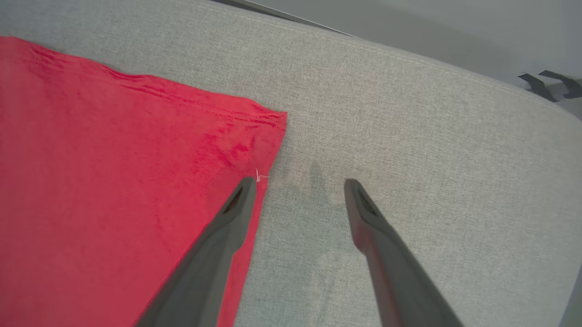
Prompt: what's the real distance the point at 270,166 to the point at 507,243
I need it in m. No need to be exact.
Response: 0.25

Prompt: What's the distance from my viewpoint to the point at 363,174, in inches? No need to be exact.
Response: 8

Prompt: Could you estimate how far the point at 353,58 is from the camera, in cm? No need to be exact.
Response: 21

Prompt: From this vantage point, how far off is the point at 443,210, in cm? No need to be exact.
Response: 21

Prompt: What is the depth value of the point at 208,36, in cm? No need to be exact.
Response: 20

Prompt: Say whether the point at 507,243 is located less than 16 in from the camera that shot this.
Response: Yes.

